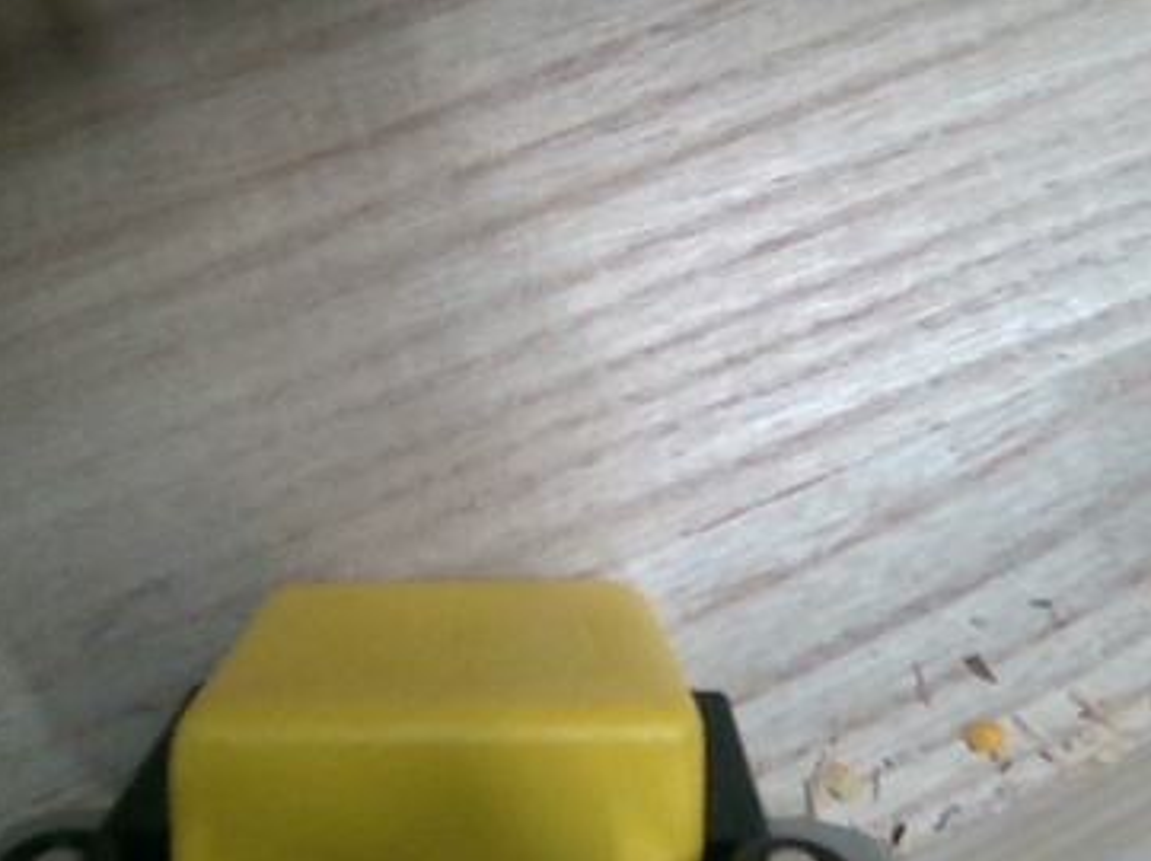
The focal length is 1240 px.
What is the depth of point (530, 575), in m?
0.16
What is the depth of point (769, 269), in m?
0.17
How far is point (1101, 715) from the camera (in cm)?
17.4
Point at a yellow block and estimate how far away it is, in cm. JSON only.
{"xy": [438, 782], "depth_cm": 11.2}
